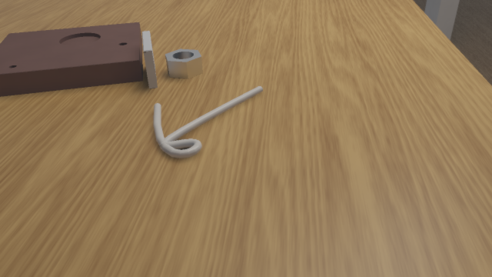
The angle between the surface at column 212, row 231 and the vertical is 90 deg.
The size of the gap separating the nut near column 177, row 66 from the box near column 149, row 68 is 1.4 cm.
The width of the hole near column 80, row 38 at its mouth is 5.0 cm.
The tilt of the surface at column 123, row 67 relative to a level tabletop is 90 deg.
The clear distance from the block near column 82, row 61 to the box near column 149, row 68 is 0.6 cm.
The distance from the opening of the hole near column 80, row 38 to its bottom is 0.5 cm.
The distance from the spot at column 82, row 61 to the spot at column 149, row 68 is 7.9 cm.
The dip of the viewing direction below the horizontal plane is 32 deg.
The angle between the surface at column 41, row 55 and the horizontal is 0 deg.
